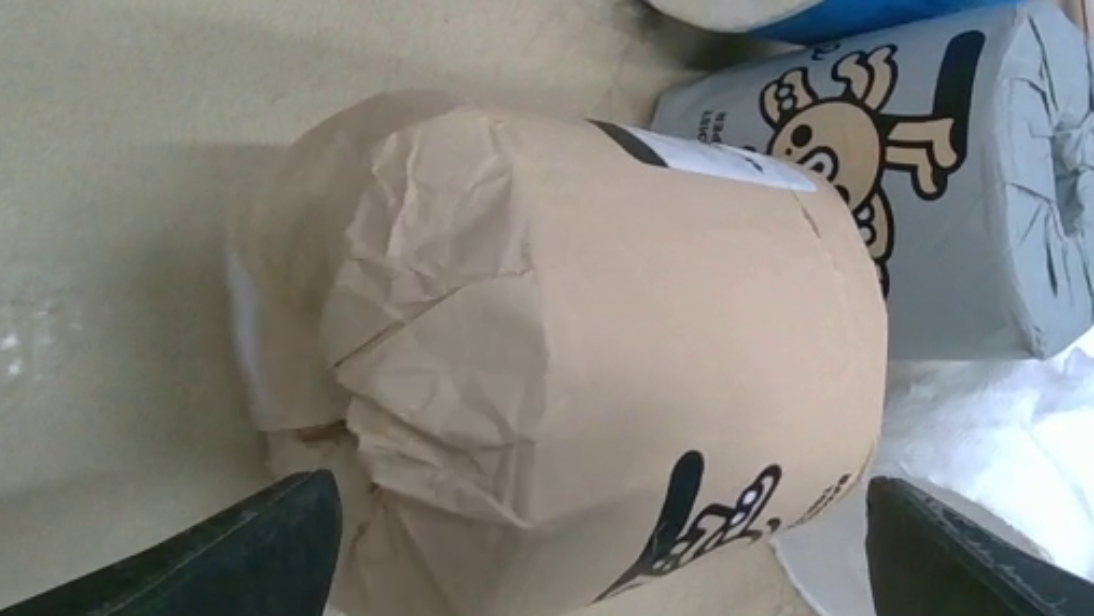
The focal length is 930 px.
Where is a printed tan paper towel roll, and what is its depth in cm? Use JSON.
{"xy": [560, 315], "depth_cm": 15.1}
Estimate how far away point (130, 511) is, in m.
0.192
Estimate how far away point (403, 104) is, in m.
0.163
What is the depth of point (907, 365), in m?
0.307
